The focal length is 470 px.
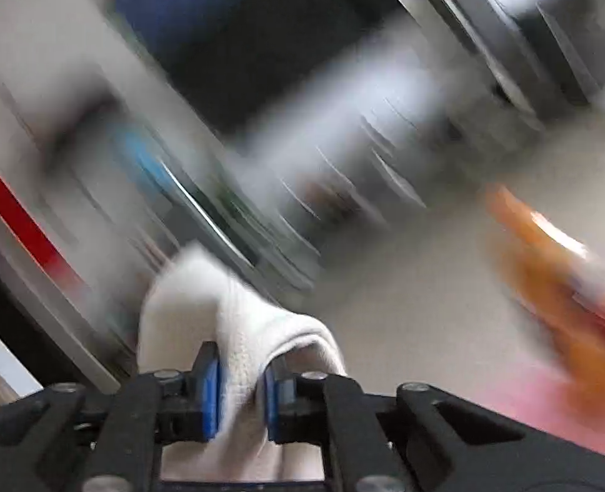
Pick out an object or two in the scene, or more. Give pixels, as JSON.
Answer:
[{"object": "garment", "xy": [236, 332]}]

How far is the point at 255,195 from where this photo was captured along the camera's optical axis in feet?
8.13

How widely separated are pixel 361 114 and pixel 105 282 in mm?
1820

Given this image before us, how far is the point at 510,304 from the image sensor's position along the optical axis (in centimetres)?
139.7

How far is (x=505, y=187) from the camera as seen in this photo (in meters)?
2.00

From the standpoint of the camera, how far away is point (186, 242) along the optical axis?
240.4 centimetres

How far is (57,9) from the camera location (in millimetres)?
2173

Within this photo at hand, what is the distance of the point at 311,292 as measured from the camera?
2.51 metres

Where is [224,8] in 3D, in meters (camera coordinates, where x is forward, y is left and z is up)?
(2.156, 0.373, 1.226)

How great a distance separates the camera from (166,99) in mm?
2338

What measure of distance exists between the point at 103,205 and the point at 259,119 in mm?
1053

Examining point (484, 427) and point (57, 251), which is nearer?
point (484, 427)

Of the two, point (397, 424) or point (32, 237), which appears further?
point (32, 237)

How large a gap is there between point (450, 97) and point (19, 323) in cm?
326.9

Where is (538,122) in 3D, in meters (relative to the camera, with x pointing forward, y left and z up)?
(2.146, -1.244, 0.627)

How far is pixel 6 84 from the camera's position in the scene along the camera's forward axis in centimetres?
232.3

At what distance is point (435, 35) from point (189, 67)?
4.274 feet

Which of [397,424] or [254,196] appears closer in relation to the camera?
[397,424]
